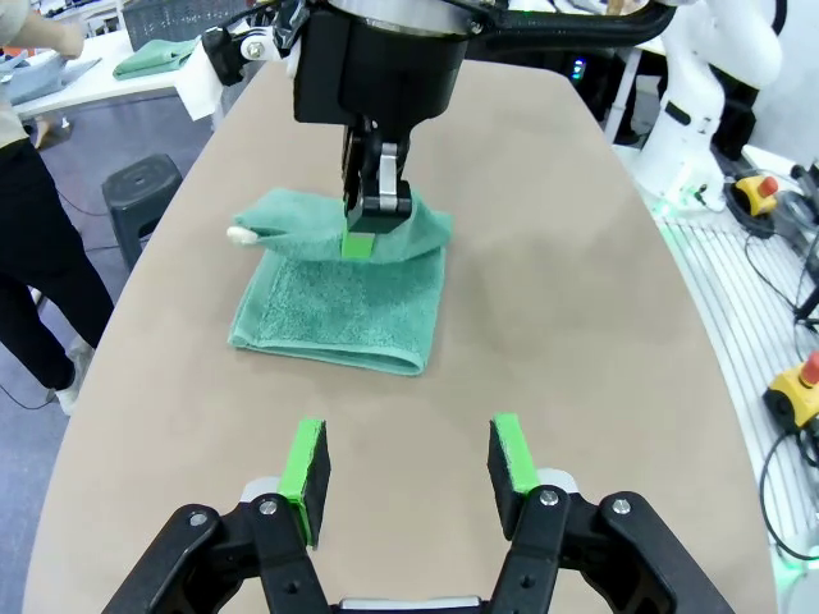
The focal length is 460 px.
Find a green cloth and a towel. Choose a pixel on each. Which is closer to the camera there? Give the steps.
Green cloth: pixel (160, 56), depth ≈ 76.3 cm
Towel: pixel (316, 306), depth ≈ 40.2 cm
Comparison: 40.2 < 76.3
Answer: towel
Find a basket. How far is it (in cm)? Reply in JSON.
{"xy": [169, 19], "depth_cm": 87.4}
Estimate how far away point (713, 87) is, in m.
0.61
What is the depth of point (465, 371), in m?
0.38
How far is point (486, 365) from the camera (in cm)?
38.0
